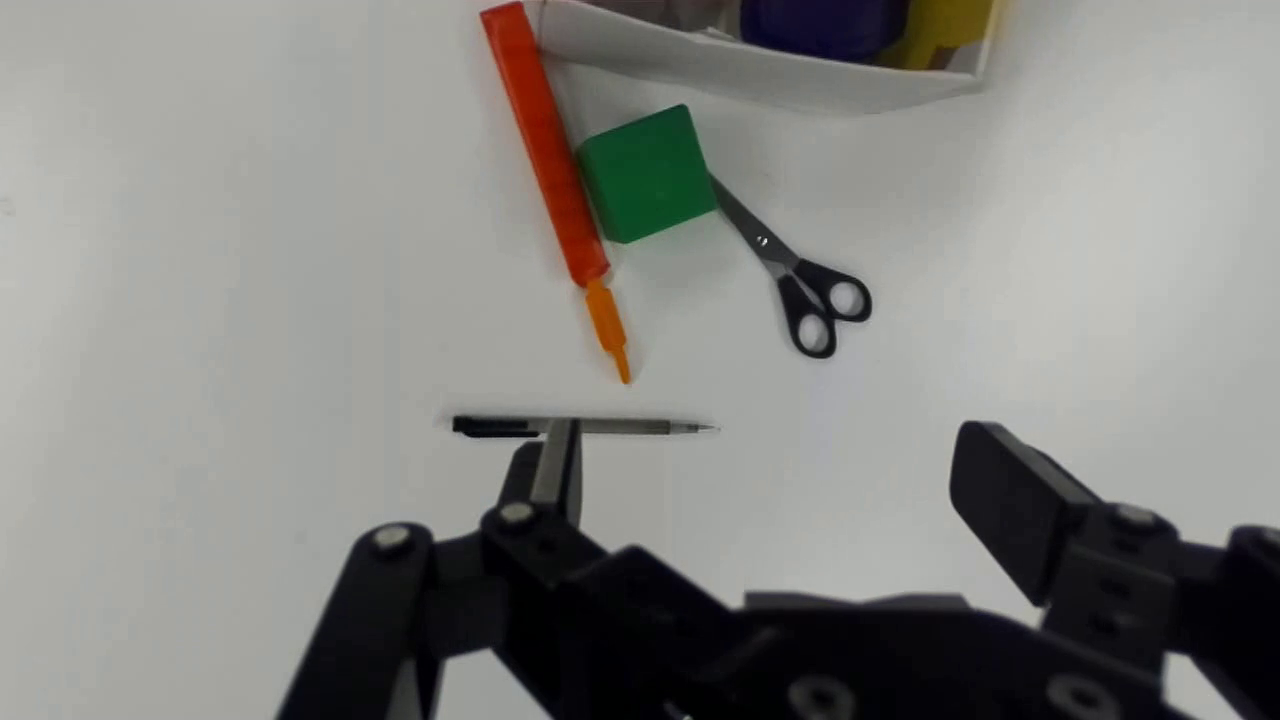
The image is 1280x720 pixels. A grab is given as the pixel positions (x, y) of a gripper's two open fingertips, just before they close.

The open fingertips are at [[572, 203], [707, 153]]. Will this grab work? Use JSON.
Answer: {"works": true}

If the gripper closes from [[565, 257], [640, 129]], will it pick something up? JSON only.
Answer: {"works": false, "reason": "finger_hits_object"}

